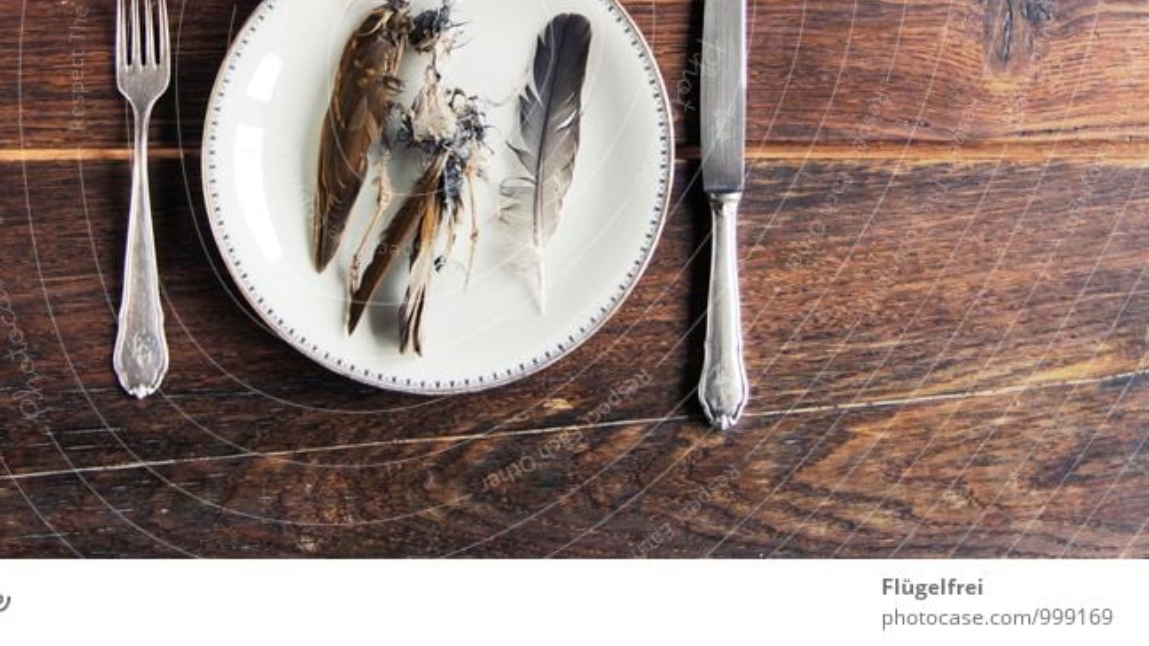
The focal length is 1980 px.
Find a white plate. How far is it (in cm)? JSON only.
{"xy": [488, 68], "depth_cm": 95.7}
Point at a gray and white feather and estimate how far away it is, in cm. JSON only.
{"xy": [545, 142], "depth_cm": 95.0}
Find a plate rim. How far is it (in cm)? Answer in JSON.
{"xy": [536, 362], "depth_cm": 93.7}
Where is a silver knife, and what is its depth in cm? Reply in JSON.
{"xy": [722, 171], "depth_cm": 95.3}
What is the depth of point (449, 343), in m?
0.942
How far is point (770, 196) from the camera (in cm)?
96.9
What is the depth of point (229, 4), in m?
0.972
